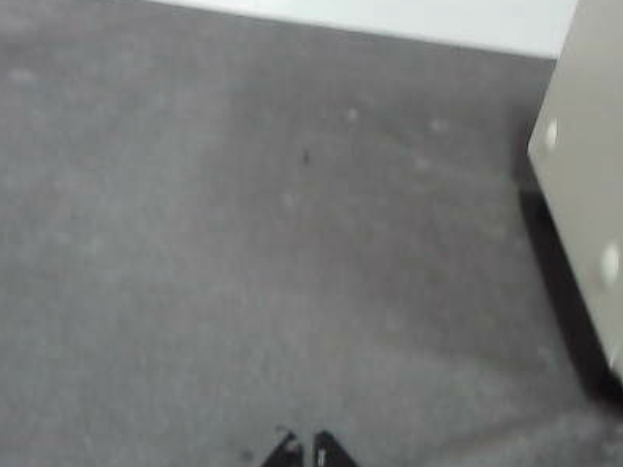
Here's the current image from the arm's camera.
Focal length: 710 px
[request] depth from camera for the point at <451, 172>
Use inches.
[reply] 18.9 inches
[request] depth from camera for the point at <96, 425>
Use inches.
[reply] 10.5 inches
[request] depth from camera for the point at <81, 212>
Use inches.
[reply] 15.2 inches
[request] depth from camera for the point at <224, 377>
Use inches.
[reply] 11.6 inches
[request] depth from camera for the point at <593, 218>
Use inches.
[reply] 12.8 inches
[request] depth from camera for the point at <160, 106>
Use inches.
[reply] 20.2 inches
